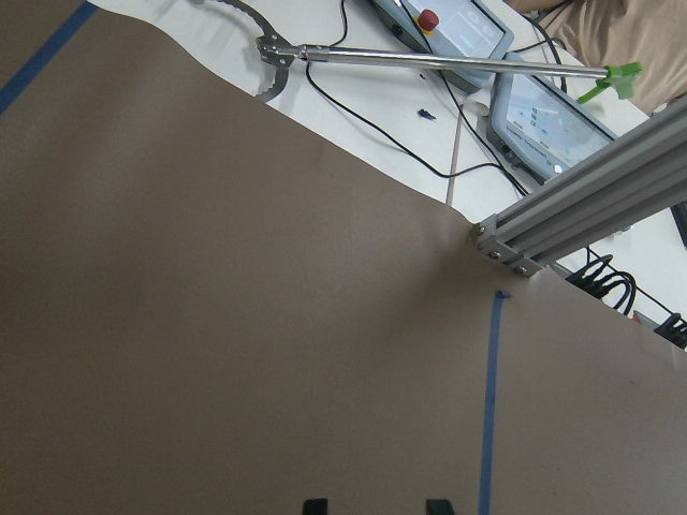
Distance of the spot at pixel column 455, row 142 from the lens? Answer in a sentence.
The distance between the camera and the spot at pixel column 455, row 142 comes out to 27.9 inches.
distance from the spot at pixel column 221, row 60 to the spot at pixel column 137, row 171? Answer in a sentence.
The distance of the spot at pixel column 221, row 60 from the spot at pixel column 137, row 171 is about 10.8 inches.
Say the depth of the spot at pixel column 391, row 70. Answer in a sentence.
The z-distance from the camera to the spot at pixel column 391, row 70 is 27.7 inches.
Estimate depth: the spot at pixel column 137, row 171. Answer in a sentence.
The distance from the camera to the spot at pixel column 137, row 171 is 13.0 inches.
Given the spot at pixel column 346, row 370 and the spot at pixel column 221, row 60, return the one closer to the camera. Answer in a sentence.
Weighing the spot at pixel column 346, row 370 against the spot at pixel column 221, row 60 for camera distance, the nearer is the spot at pixel column 346, row 370.
